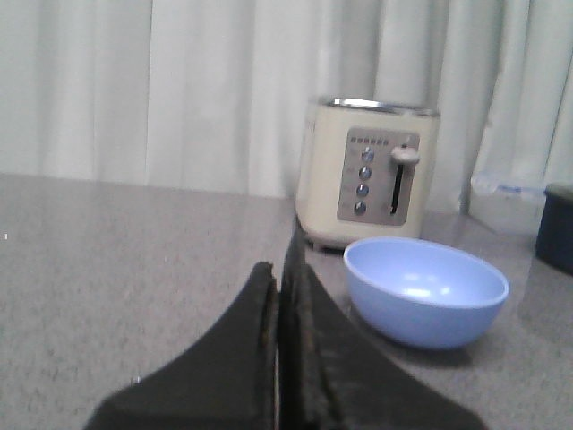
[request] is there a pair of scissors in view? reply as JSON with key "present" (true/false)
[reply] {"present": false}
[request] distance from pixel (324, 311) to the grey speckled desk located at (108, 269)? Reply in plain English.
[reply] Around 400 millimetres.
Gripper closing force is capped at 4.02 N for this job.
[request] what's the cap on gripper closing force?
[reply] The closing force is capped at 4.02 N.
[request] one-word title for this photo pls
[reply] Countertop
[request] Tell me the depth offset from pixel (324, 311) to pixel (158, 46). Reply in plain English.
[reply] My estimate is 630 millimetres.
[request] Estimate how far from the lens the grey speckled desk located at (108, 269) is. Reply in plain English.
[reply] About 443 millimetres.
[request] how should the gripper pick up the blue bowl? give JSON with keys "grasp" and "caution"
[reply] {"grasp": "pinch the rim with one finger inside and one outside", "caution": "keep it level and don't squeeze hard"}
